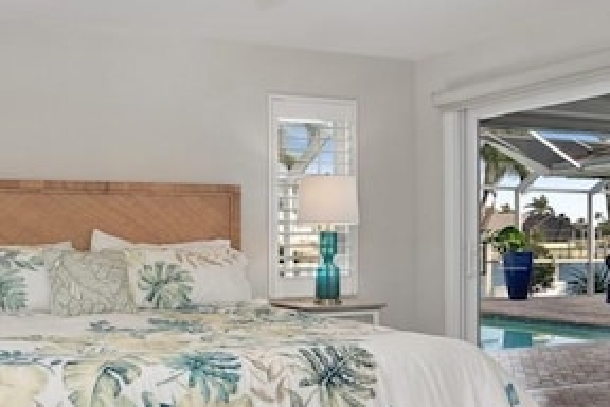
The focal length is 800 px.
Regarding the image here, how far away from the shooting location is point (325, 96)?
557 cm

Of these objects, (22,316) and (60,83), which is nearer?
(22,316)

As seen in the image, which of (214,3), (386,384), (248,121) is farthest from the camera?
(248,121)

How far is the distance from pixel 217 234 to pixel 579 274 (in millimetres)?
2322

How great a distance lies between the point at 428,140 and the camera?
5.85m

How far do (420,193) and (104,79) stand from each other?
7.97ft

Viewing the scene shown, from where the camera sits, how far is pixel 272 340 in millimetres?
2808

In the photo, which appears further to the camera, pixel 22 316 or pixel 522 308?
pixel 522 308

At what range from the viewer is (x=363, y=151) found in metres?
5.73

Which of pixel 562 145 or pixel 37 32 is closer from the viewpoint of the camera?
pixel 37 32

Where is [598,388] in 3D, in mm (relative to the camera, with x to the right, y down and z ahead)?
(1885, 1222, 5590)

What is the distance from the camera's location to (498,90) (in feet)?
17.0

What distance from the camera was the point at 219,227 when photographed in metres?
5.02

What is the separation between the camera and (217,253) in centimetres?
437

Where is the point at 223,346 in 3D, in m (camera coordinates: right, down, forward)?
(-0.27, 0.48, 2.64)

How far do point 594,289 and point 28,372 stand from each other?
3957 mm

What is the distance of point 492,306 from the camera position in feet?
19.3

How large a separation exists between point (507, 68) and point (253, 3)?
5.49 feet

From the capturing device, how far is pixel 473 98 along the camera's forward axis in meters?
5.35

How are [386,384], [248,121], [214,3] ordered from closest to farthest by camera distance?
[386,384] < [214,3] < [248,121]

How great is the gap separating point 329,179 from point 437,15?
111 cm

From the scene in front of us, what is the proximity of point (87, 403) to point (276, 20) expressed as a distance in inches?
122

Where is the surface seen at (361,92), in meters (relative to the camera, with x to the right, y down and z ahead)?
(0.37, -0.77, 5.73)
